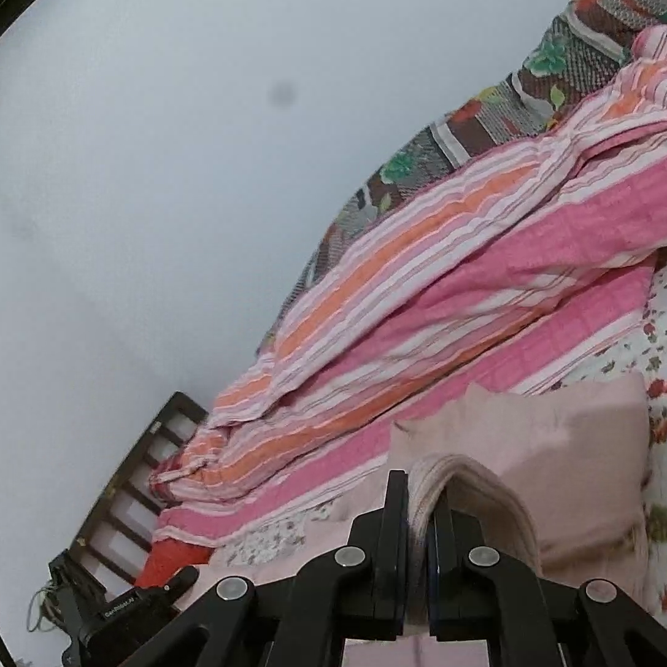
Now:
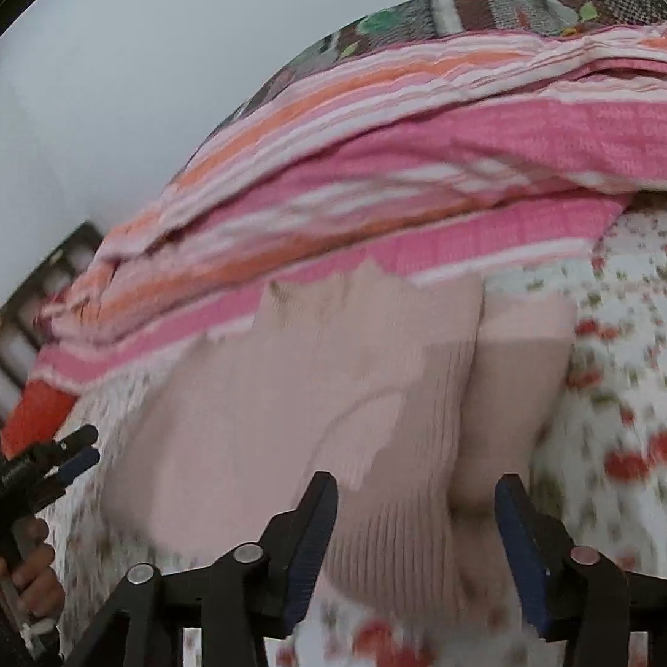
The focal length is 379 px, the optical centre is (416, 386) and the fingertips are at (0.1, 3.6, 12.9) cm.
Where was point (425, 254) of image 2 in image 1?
[517, 366]
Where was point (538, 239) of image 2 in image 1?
[599, 326]
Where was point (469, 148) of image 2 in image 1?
[522, 271]
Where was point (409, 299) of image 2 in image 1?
[516, 408]
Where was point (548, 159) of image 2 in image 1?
[583, 259]
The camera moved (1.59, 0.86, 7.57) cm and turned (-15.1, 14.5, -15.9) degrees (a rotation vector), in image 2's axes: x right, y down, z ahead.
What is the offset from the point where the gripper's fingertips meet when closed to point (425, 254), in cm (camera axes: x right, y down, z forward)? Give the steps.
In image 1: (517, 366)
Lens distortion: too large to triangulate
Depth ≈ 33.2 cm
Right of the camera ≈ 0.8 cm
Down from the camera ≈ -12.0 cm
From the fingertips = (right, down, depth) − fingertips = (0.8, -12.0, 33.2) − (0.1, 3.6, 12.9) = (0.7, -15.6, 20.3) cm
Between the fingers? no
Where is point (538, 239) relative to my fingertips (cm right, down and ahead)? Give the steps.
In image 1: (599, 326)
Lens distortion: too large to triangulate
Depth ≈ 28.8 cm
Right of the camera ≈ 10.2 cm
Down from the camera ≈ -12.2 cm
From the fingertips = (right, down, depth) − fingertips = (10.2, -12.2, 28.8) − (0.1, 3.6, 12.9) = (10.1, -15.8, 15.9) cm
Between the fingers? no
